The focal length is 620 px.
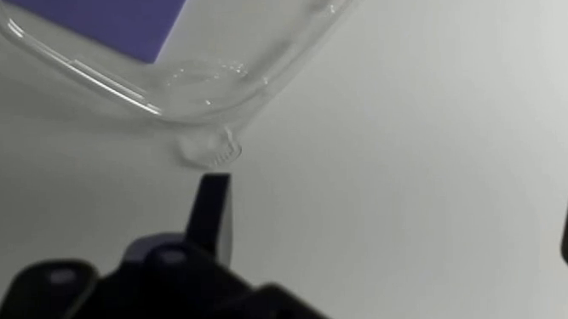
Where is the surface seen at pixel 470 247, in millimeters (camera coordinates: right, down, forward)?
(117, 55, 395)

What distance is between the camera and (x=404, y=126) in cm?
34.7

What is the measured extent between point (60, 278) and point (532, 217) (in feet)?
1.120

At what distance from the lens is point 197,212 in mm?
136

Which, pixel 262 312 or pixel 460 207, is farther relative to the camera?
pixel 460 207

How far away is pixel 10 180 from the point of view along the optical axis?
1.103 feet

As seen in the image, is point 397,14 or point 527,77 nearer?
point 397,14

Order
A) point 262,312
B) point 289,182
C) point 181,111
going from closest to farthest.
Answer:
point 262,312
point 181,111
point 289,182

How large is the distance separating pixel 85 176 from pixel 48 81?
57 mm

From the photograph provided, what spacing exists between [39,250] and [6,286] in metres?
0.033

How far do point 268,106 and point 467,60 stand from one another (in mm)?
109

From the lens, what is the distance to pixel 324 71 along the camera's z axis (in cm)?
32.5

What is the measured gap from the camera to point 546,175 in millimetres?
374

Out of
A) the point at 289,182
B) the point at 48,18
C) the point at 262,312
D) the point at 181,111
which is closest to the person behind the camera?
the point at 262,312

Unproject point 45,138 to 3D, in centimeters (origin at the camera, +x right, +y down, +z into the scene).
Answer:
(-12.4, -1.1, 32.6)

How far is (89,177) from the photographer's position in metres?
0.341

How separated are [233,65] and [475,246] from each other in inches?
7.67

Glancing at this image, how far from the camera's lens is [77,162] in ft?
1.101

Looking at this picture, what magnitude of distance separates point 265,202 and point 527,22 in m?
0.173

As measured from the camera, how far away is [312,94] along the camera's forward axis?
1.085 ft

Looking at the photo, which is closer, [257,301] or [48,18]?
[257,301]

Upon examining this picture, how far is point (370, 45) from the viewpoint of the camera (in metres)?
0.321

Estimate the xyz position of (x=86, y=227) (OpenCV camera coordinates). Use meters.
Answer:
(-0.112, 0.038, 0.356)
